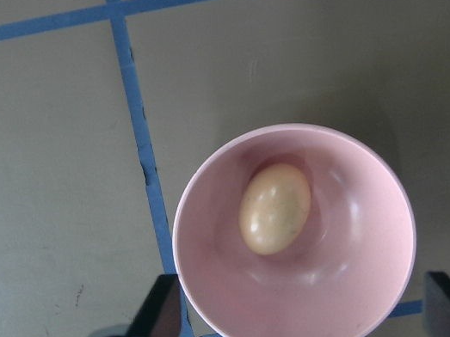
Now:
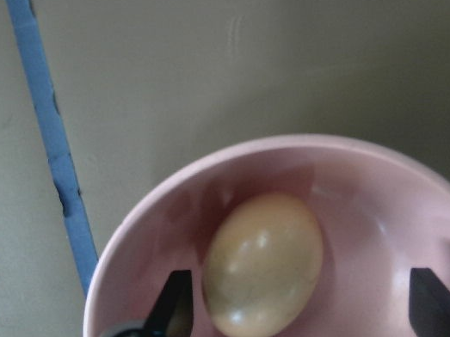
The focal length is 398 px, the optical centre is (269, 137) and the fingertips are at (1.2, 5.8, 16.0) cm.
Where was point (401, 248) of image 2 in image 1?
[356, 198]
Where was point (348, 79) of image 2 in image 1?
[323, 96]
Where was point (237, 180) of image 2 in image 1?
[256, 155]
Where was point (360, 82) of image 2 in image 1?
[330, 97]
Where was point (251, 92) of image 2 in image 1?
[264, 105]
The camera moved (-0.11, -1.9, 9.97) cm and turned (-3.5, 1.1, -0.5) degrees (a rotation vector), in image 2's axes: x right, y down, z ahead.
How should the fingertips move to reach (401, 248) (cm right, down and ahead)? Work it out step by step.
Match in image 1: (356, 198)
Lens distortion: small
Without the rotation = (356, 198) rotated by (3.5, -1.1, 0.5) degrees = (347, 174)
Shift in y = 174 - 248 = -74 px
Pixels from centre = 174 - 137 = 37 px
Depth = (focal length · move down - pixels from centre · move ahead) / shift = (398 · (-1.9) - 37 · 9.97) / (-74) = (-756.2 - 368.89) / (-74) = -1125.09 / (-74) = 15.2 cm
Right of the camera = (x - centre x) · depth / focal length = (401 - 269) · 15.2 / 398 = 5.0 cm
Down from the camera = (y - centre y) · depth / focal length = (248 - 137) · 15.2 / 398 = 4.2 cm
From the fingertips = (right, down, depth) - fingertips = (5.0, 4.2, 15.2) - (1.2, 5.8, 16.0) = (3.8, -1.6, -0.8) cm
Would closing now pinch that exact spot? maybe
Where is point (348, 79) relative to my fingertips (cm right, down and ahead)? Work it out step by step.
Match in image 1: (323, 96)
Lens distortion: small
Without the rotation = (323, 96) rotated by (3.5, -1.1, 0.5) degrees = (316, 72)
Shift in x = 316 - 348 = -32 px
Pixels from centre = 316 - 269 = 47 px
Depth = (focal length · move right - pixels from centre · move ahead) / shift = (398 · (-0.11) - 47 · 9.97) / (-32) = (-43.78 - 468.59) / (-32) = -512.37 / (-32) = 16.0 cm
Right of the camera = (x - centre x) · depth / focal length = (348 - 269) · 16.0 / 398 = 3.2 cm
Down from the camera = (y - centre y) · depth / focal length = (79 - 137) · 16.0 / 398 = -2.3 cm
From the fingertips = (right, down, depth) - fingertips = (3.2, -2.3, 16.0) - (1.2, 5.8, 16.0) = (2.0, -8.1, 0.0) cm
Would closing now pinch that exact spot? no
